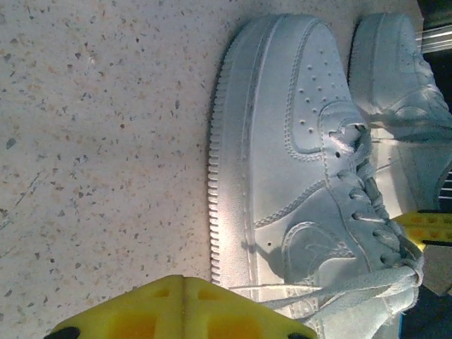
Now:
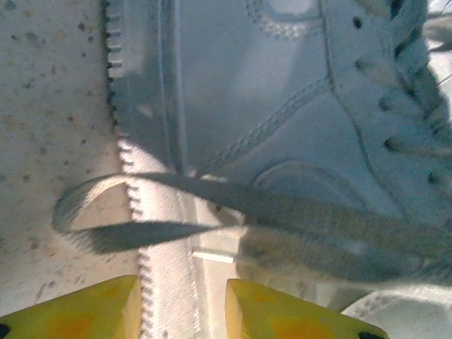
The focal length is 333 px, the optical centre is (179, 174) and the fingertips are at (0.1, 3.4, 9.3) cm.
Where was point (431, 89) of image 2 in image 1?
[374, 189]
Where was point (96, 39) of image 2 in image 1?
[203, 151]
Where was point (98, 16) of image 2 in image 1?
[205, 139]
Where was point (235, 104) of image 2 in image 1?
[279, 192]
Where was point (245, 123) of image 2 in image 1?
[284, 201]
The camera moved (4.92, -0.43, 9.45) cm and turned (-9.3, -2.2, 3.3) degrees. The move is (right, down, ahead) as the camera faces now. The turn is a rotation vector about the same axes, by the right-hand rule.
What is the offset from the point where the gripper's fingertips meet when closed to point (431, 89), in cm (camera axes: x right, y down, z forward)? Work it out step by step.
In image 1: (374, 189)
Lens distortion: small
With the camera's turn undone = (374, 189) rotated by (9.3, 2.2, -3.3) degrees = (392, 122)
Shift in x = 392 − 431 = -39 px
Pixels from centre = 392 − 179 = 213 px
Depth = (focal length × move right − pixels from centre × move ahead) / shift = (333 × 4.92 − 213 × 9.45) / (-39) = (1638.36 − 2012.85) / (-39) = -374.49 / (-39) = 9.6 cm
Right of the camera = (x − centre x) × depth / focal length = (431 − 179) × 9.6 / 333 = 7.3 cm
Down from the camera = (y − centre y) × depth / focal length = (89 − 174) × 9.6 / 333 = -2.5 cm
From the fingertips = (right, down, depth) − fingertips = (7.3, -2.5, 9.6) − (0.1, 3.4, 9.3) = (7.2, -5.9, 0.3) cm
Is that point where the fingertips would close? no
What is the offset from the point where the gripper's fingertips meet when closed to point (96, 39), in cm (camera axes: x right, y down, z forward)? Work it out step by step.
In image 1: (203, 151)
Lens distortion: small
With the camera's turn undone = (203, 151) rotated by (9.3, 2.2, -3.3) degrees = (214, 94)
Shift in x = 214 − 96 = 118 px
Pixels from centre = 214 − 179 = 35 px
Depth = (focal length × move right − pixels from centre × move ahead) / shift = (333 × 4.92 − 35 × 9.45) / 118 = (1638.36 − 330.75) / 118 = 1307.61 / 118 = 11.1 cm
Right of the camera = (x − centre x) × depth / focal length = (96 − 179) × 11.1 / 333 = -2.8 cm
Down from the camera = (y − centre y) × depth / focal length = (39 − 174) × 11.1 / 333 = -4.5 cm
From the fingertips = (right, down, depth) − fingertips = (-2.8, -4.5, 11.1) − (0.1, 3.4, 9.3) = (-2.9, -7.9, 1.8) cm
Is that point where the fingertips would close? no
